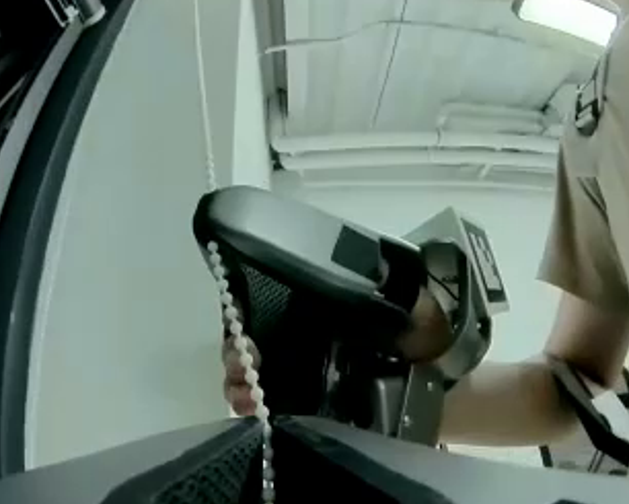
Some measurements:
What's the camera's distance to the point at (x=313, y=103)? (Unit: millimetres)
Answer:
1944 millimetres
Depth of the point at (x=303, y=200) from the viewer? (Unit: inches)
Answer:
83 inches
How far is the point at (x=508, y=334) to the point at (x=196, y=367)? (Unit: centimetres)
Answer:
219 centimetres
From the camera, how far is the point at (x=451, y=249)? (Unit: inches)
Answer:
6 inches
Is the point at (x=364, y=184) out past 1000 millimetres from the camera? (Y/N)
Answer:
Y
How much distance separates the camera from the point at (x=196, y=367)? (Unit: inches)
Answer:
10 inches
